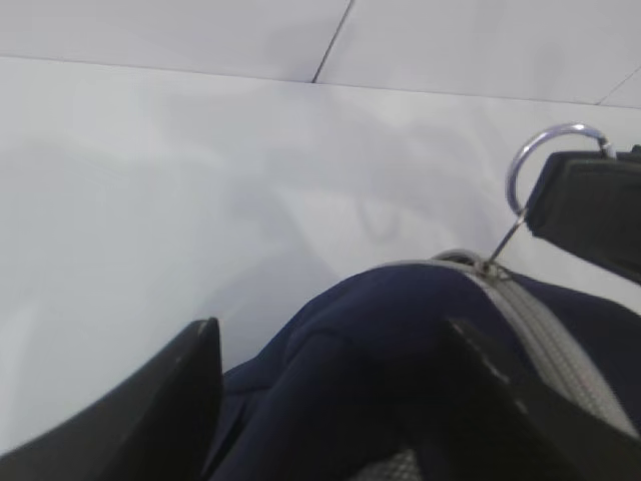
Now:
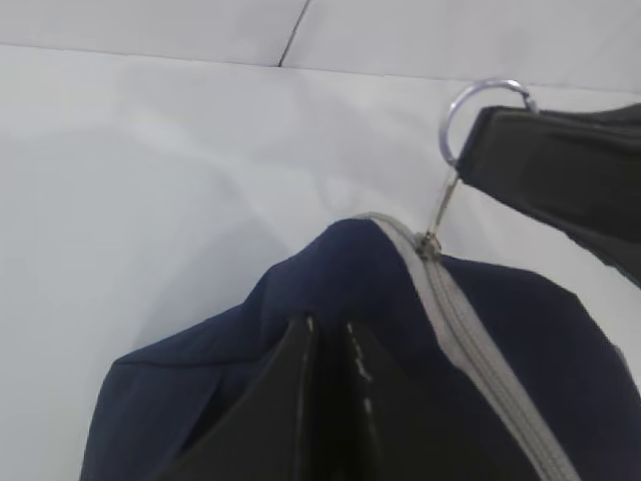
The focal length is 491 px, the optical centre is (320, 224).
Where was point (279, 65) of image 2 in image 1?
[314, 81]
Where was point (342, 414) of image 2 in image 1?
on the gripper
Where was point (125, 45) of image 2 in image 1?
[160, 62]
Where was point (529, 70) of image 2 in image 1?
[567, 88]
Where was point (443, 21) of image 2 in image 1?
[482, 37]
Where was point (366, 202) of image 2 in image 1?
[402, 223]
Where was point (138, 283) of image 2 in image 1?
[170, 305]
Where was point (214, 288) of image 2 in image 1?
[248, 312]
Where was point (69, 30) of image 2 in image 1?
[105, 47]
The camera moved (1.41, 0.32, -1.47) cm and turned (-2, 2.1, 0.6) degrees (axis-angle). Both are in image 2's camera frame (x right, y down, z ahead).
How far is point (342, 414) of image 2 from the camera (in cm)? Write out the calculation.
In image 1: it moves with the camera, so can't triangulate
Depth ≈ 9.9 cm
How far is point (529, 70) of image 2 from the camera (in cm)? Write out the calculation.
In image 1: (567, 88)
Lens distortion: small
Corrected for the turn = (567, 88) rotated by (2, -2.1, -0.6) degrees = (546, 69)
Parallax in x = 546 − 529 = 17 px
Pixels from centre = 546 − 320 = 226 px
Depth = (focal length × move right − pixels from centre × move ahead) / parallax = (491 × 1.41 − 226 × (-1.47)) / 17 = (692.31 − (-332.22)) / 17 = 1024.53 / 17 = 60.3 cm
